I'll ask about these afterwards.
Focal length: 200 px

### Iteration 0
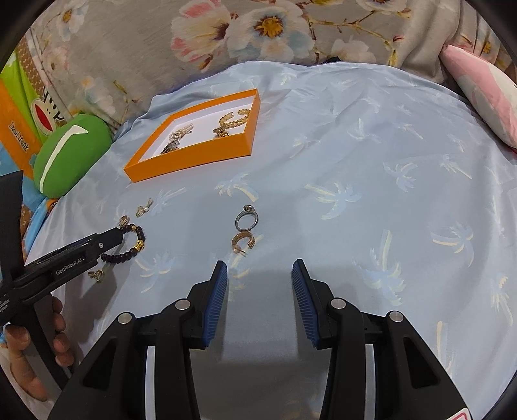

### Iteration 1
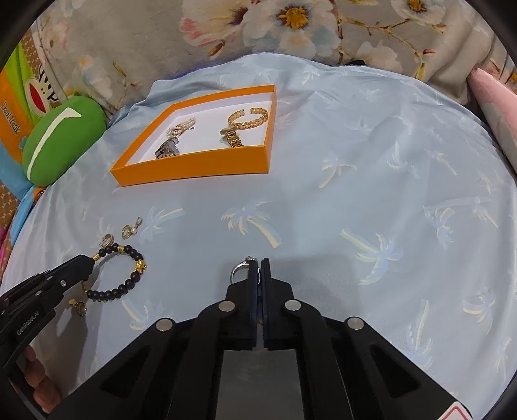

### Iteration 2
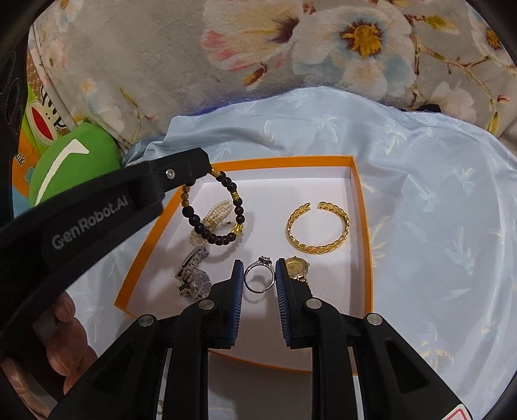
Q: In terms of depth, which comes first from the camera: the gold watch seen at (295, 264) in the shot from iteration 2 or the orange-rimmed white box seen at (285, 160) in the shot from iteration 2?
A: gold watch
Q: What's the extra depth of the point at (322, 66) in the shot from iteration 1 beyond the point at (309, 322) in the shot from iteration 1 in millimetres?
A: 246
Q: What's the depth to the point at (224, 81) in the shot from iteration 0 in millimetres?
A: 400
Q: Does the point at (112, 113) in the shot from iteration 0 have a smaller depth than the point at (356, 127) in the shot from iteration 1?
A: No.
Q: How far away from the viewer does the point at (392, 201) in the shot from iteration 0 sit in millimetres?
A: 146
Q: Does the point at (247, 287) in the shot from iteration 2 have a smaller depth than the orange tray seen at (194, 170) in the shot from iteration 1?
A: Yes.
